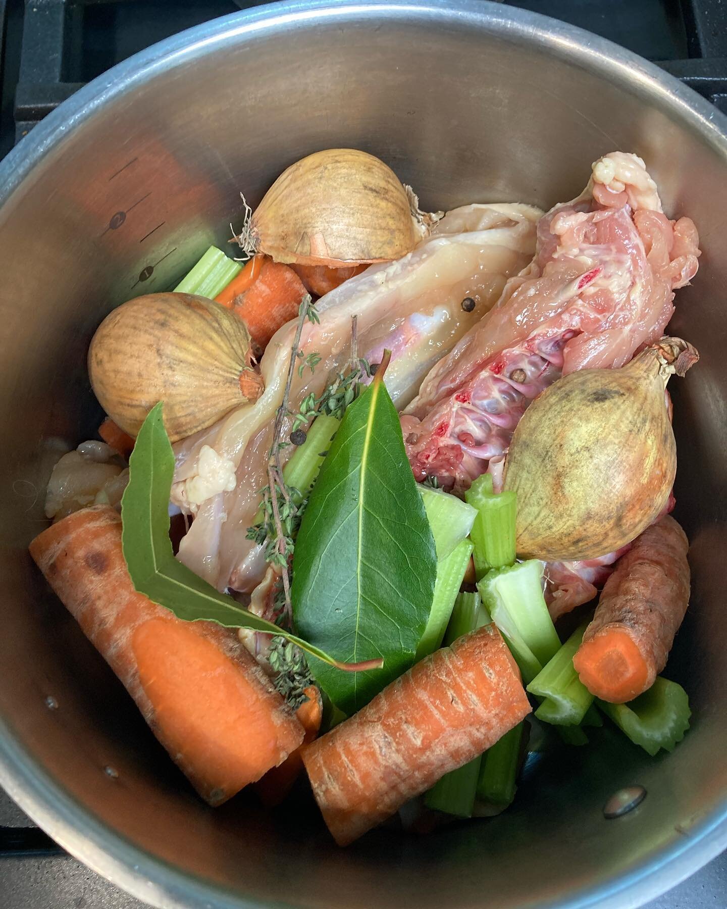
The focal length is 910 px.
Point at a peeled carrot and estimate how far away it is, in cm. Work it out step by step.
Location: (169, 661)
Endpoints: (52, 527), (264, 770)
Size in pixels = √((264 − 52)² + (770 − 527)²) = 322 px
True size ≈ 9.6 cm
Depth = focal length × true size ÷ size in pixels = 910 × 9.6 ÷ 322 = 27.1 cm
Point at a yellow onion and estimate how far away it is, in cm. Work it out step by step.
Location: (595, 457)
Endpoints: (535, 557), (670, 337)
Size in pixels = √((670 − 535)² + (557 − 337)²) = 258 px
True size ≈ 7.5 cm
Depth = focal length × true size ÷ size in pixels = 910 × 7.5 ÷ 258 = 26.5 cm
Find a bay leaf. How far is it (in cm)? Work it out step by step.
Location: (365, 554)
Endpoints: (357, 709), (381, 363)
Size in pixels = √((381 − 357)² + (709 − 363)²) = 347 px
True size ≈ 10.2 cm
Depth = focal length × true size ÷ size in pixels = 910 × 10.2 ÷ 347 = 26.7 cm
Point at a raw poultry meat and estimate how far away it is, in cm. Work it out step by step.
Location: (381, 322)
Endpoints: (180, 548), (518, 204)
Size in pixels = √((518 − 180)² + (548 − 204)²) = 482 px
True size ≈ 16.4 cm
Depth = focal length × true size ÷ size in pixels = 910 × 16.4 ÷ 482 = 31.0 cm
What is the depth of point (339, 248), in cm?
30.0
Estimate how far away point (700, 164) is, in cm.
27.7
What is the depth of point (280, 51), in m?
0.28
